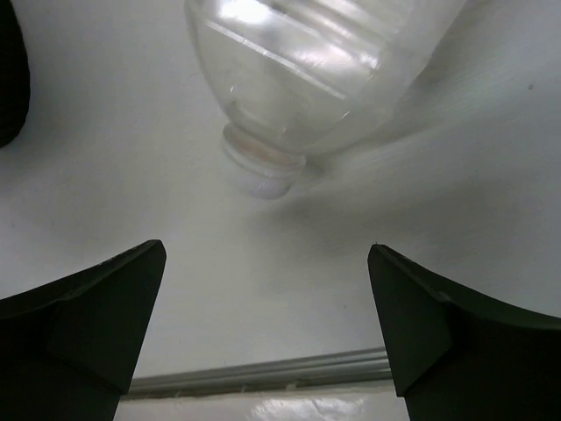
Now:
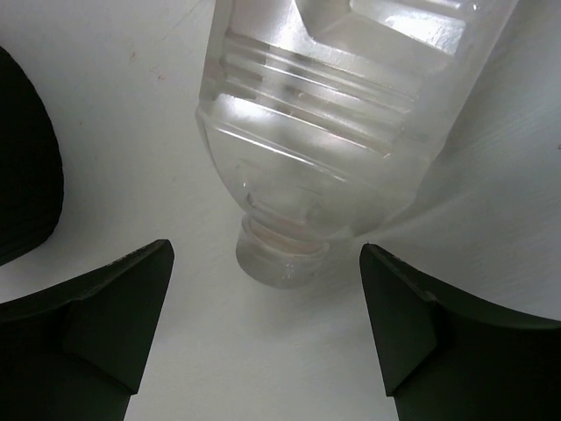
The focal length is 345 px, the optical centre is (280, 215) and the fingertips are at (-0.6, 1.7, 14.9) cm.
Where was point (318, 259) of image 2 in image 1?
[296, 171]
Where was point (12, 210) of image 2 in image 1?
out of view
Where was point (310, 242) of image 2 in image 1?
[289, 153]
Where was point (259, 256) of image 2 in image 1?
[240, 165]
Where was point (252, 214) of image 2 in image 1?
[236, 121]
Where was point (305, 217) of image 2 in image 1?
[286, 127]
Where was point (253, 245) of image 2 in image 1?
[234, 153]
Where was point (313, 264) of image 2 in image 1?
[290, 176]
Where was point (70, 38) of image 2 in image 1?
out of view
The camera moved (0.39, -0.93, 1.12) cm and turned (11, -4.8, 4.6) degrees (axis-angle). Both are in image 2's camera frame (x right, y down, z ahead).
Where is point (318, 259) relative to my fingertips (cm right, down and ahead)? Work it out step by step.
Same point in image 1: (296, 171)
Lens distortion: small
Corrected for the turn = (296, 171) rotated by (-11, 4.8, -4.6) degrees = (324, 235)
Shift in y = 235 - 259 = -24 px
Pixels from centre = 235 - 215 = 20 px
Depth = (focal length * move down - pixels from centre * move ahead) / shift = (345 * (-0.93) - 20 * 1.12) / (-24) = (-320.85 - 22.4) / (-24) = -343.25 / (-24) = 14.3 cm
Right of the camera = (x - centre x) * depth / focal length = (318 - 280) * 14.3 / 345 = 1.6 cm
Down from the camera = (y - centre y) * depth / focal length = (259 - 215) * 14.3 / 345 = 1.8 cm
Offset = (right, down, depth) - fingertips = (1.6, 1.8, 14.3) - (-0.6, 1.7, 14.9) = (2.2, 0.1, -0.6) cm
Would the fingertips close on that exact spot? maybe
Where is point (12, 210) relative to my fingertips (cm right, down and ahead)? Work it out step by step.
Same point in image 1: out of view, so can't triangulate
Estimated depth ~ 22.4 cm
Right of the camera ~ -17.7 cm
Down from the camera ~ -0.3 cm
Offset = (right, down, depth) - fingertips = (-17.7, -0.3, 22.4) - (-0.6, 1.7, 14.9) = (-17.1, -2.0, 7.5) cm
Would the fingertips close on that exact spot? no
